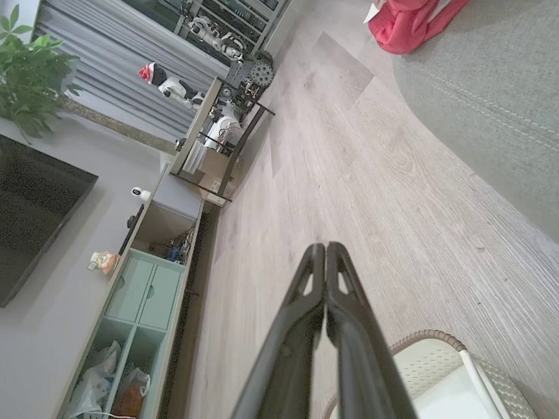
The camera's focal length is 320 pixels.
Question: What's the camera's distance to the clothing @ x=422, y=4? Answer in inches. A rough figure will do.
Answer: 11 inches, roughly.

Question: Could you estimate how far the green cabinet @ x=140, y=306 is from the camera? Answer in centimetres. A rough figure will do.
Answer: Around 173 centimetres.

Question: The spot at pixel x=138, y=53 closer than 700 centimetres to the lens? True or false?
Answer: True

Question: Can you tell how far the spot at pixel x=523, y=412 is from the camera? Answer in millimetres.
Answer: Close to 356 millimetres.

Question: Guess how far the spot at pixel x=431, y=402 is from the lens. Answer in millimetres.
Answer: It's about 471 millimetres away.

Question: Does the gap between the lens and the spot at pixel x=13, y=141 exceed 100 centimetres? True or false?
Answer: True

